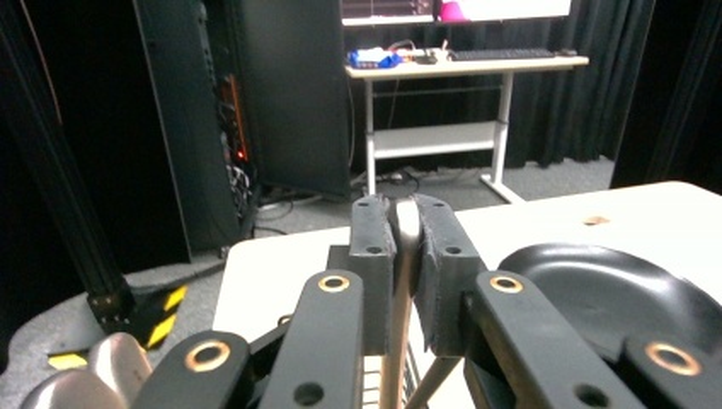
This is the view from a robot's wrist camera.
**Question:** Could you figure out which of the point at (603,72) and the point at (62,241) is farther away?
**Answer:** The point at (603,72)

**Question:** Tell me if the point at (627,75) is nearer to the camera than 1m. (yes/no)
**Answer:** No

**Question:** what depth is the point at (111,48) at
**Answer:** 1.02m

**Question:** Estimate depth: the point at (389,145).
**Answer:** 1.93m

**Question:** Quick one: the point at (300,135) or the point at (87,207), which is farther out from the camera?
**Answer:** The point at (300,135)

